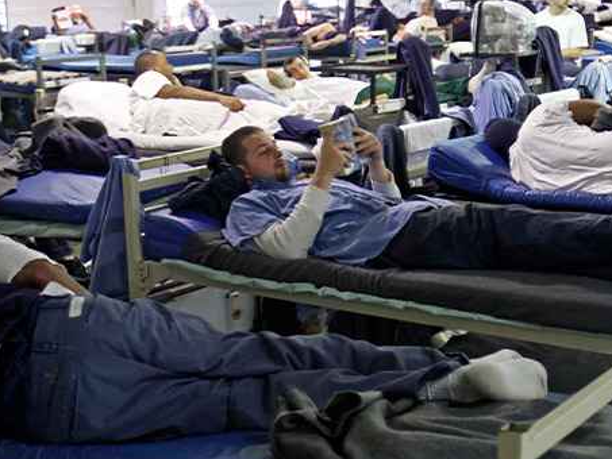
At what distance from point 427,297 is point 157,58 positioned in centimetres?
478

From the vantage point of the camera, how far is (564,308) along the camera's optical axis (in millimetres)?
3706

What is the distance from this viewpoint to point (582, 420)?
6.62 ft

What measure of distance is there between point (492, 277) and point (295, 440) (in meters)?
1.99

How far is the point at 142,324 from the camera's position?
2893 millimetres

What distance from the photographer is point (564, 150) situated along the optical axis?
18.9 feet

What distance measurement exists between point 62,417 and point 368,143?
2.67 m

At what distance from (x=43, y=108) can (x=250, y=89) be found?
1.76m

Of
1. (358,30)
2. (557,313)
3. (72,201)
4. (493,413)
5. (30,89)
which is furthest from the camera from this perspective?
(358,30)

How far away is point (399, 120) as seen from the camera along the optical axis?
7.56 metres

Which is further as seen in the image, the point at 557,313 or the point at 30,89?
the point at 30,89

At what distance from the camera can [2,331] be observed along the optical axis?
274 cm

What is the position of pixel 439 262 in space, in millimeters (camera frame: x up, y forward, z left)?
(-127, 4364, -513)

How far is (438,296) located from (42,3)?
13535 mm

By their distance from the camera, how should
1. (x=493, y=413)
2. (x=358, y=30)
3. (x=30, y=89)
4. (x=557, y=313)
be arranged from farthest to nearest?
(x=358, y=30)
(x=30, y=89)
(x=557, y=313)
(x=493, y=413)

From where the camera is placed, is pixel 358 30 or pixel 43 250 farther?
pixel 358 30

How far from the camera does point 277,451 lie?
2.35 meters

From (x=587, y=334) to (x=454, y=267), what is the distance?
31.5 inches

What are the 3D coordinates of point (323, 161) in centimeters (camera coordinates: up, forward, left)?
(26, 446, -7)

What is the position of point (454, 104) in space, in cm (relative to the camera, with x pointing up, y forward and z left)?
(104, 968, -125)

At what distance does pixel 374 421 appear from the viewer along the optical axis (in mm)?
2305

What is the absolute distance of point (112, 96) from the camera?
7.48 meters

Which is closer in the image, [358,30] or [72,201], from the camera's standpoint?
[72,201]
